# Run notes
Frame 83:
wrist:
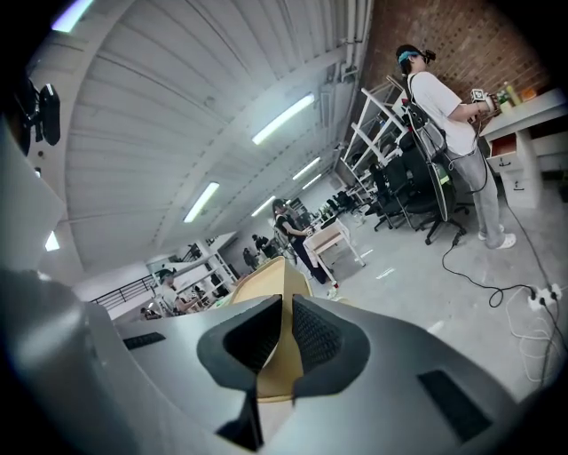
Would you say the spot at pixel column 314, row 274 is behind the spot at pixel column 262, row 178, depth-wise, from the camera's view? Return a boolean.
False

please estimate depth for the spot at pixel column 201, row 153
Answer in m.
1.74 m

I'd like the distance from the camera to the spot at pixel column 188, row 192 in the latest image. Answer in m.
2.23 m

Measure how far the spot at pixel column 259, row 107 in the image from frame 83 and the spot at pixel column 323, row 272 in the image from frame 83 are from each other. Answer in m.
2.70 m

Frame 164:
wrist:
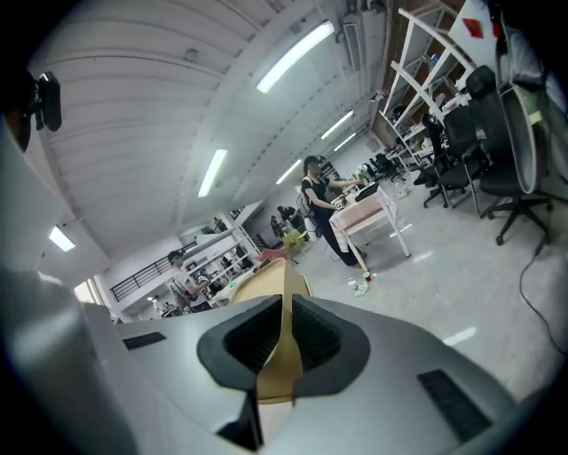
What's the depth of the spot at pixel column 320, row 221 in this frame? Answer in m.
1.56 m

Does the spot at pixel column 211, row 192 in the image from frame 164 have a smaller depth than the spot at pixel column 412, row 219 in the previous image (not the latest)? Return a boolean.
False

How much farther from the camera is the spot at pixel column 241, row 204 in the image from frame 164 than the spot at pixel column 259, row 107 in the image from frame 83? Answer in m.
2.99 m

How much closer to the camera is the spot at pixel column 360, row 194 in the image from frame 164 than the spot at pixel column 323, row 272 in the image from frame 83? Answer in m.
0.92 m

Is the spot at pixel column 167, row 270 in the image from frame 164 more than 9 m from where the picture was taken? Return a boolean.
False

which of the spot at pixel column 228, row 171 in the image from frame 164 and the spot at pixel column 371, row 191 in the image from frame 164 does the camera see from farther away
The spot at pixel column 228, row 171 in the image from frame 164

